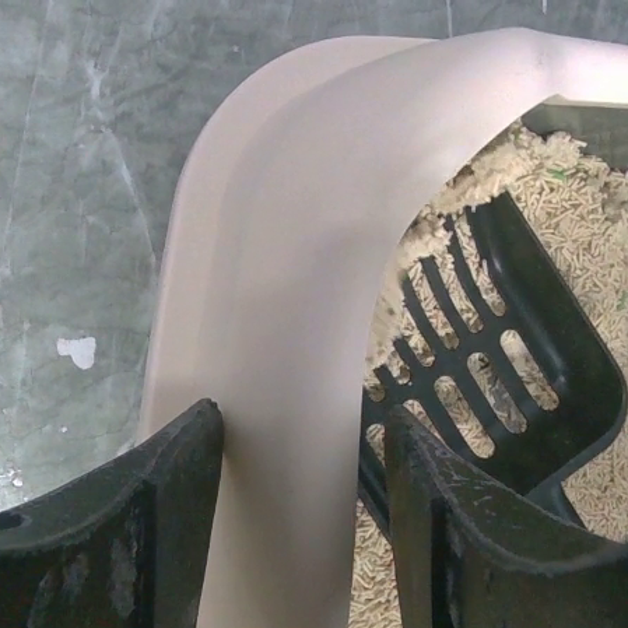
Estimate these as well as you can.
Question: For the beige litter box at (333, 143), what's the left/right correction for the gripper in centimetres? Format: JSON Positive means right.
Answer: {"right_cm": 0.7}

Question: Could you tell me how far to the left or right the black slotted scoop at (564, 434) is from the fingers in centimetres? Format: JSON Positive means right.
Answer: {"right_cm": 9.3}

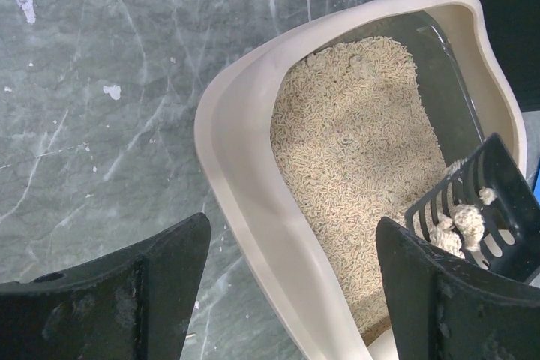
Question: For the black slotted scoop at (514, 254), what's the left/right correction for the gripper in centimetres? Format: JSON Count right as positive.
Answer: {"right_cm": 17.2}

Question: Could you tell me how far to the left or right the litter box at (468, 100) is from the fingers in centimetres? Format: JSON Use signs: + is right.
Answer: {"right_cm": 17.4}

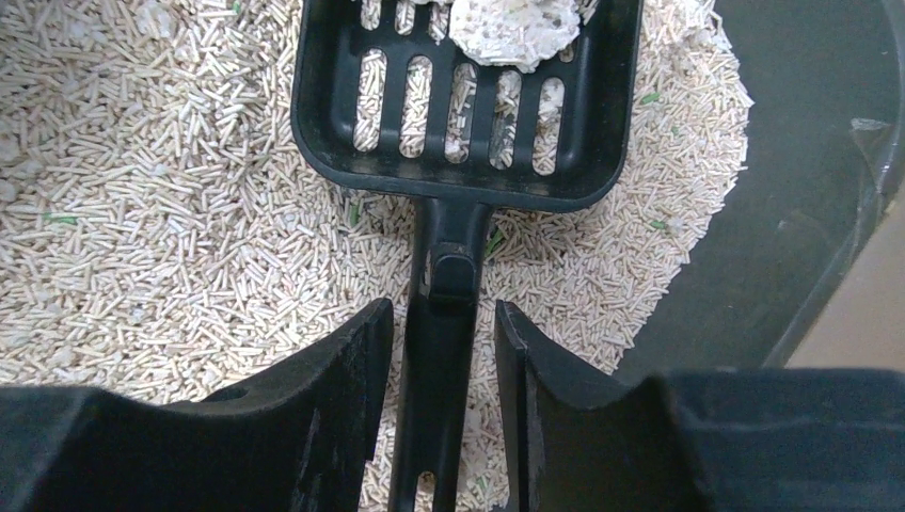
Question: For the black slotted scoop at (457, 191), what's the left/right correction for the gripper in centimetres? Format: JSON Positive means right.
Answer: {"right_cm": 0.5}

